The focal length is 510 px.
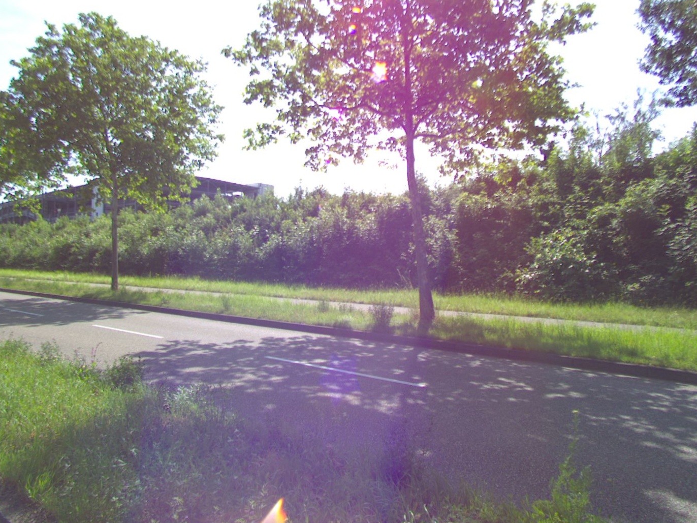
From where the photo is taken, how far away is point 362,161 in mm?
15767

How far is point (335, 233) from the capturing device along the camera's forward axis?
89.4ft

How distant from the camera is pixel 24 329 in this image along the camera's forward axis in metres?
11.3

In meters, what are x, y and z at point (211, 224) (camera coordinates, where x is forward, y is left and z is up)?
(39.69, 11.05, 2.84)

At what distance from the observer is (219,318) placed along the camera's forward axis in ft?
44.9

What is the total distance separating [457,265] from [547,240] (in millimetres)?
4054

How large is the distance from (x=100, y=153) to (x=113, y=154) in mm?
1707

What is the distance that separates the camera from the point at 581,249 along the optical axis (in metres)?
21.7

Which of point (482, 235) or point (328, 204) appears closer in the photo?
point (482, 235)

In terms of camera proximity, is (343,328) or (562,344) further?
(343,328)

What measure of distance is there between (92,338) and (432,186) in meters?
24.6

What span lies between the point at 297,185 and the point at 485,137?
25.8 m

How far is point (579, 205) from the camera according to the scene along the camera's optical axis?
24.0 meters

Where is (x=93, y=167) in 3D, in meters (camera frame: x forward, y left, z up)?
(20.93, 11.00, 3.91)

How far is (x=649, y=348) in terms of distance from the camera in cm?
872

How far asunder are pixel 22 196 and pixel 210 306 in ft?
82.3

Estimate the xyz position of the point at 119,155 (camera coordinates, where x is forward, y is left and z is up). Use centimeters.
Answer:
(1908, 899, 401)

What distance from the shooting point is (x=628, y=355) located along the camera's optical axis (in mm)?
8542

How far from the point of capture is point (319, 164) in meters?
14.3

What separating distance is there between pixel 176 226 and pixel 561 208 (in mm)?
30555

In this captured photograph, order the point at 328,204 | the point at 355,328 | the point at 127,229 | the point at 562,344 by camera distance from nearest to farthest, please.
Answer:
the point at 562,344 < the point at 355,328 < the point at 328,204 < the point at 127,229

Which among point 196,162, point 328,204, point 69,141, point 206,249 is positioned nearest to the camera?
point 69,141

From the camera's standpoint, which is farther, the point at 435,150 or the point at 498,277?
the point at 498,277
